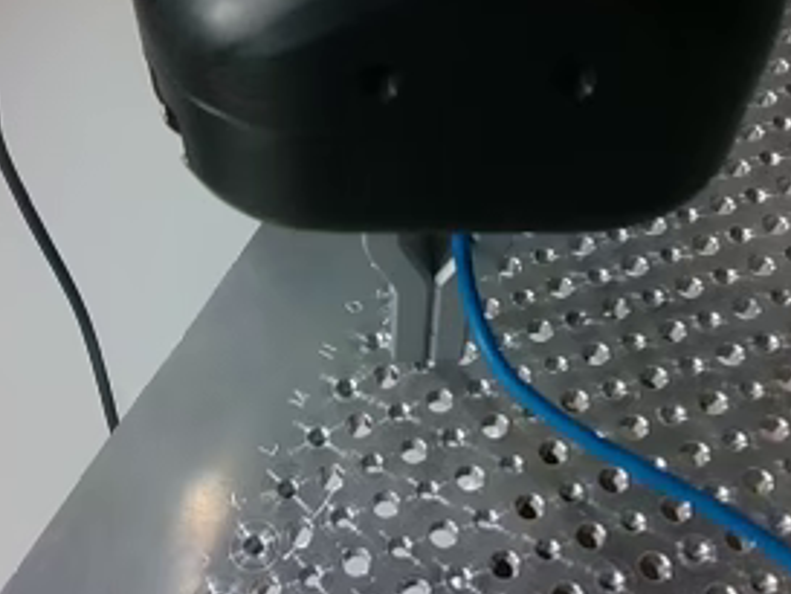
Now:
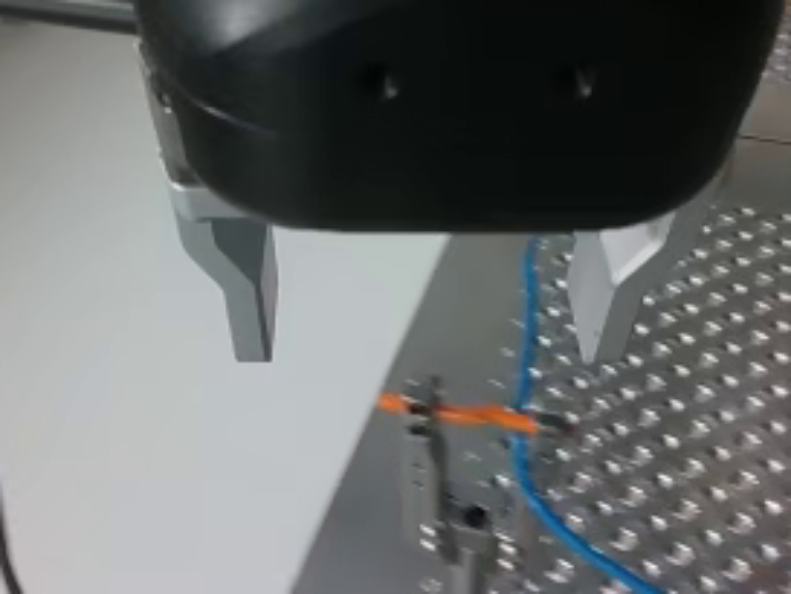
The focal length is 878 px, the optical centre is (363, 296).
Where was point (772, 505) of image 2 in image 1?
[757, 193]
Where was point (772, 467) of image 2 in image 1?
[768, 159]
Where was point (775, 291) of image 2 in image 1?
out of view
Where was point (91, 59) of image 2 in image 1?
out of view
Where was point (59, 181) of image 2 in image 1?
out of view
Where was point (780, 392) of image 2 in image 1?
out of view
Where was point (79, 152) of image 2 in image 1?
out of view
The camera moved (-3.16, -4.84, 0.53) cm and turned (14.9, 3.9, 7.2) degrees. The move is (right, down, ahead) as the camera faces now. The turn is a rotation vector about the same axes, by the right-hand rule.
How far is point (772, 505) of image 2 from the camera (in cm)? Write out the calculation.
Match in image 1: (757, 193)
Lens distortion: small
With the camera's turn undone = (757, 193) rotated by (-14.9, -3.9, -7.2) degrees = (685, 378)
Disparity in y = 378 - 505 = -127 px
Pixels from centre = 378 - 296 = 82 px
Depth = (focal length * move down - pixels from centre * move ahead) / disparity = (878 * (-4.84) - 82 * 0.53) / (-127) = (-4249.52 - 43.46) / (-127) = -4292.98 / (-127) = 33.8 cm
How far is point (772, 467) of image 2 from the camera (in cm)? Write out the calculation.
Match in image 1: (768, 159)
Lens distortion: small
With the camera's turn undone = (768, 159) rotated by (-14.9, -3.9, -7.2) degrees = (687, 345)
Disparity in y = 345 - 467 = -122 px
Pixels from centre = 345 - 296 = 49 px
Depth = (focal length * move down - pixels from centre * move ahead) / disparity = (878 * (-4.84) - 49 * 0.53) / (-122) = (-4249.52 - 25.97) / (-122) = -4275.49 / (-122) = 35.0 cm
